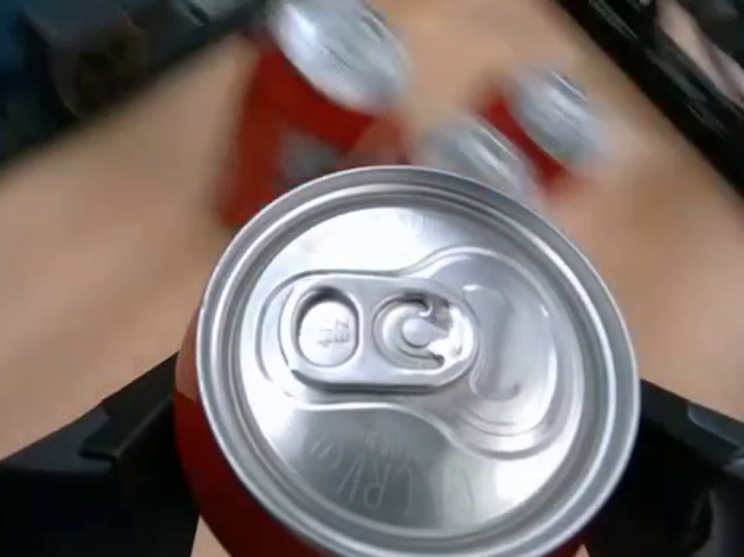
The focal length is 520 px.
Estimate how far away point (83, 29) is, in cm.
22.4
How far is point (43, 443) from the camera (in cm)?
6.6
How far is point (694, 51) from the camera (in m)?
0.485
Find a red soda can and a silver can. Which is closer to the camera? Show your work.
Red soda can: at (542, 111), depth ~ 21.6 cm
Silver can: at (464, 149), depth ~ 19.3 cm
Comparison: 19.3 < 21.6
Closer: silver can
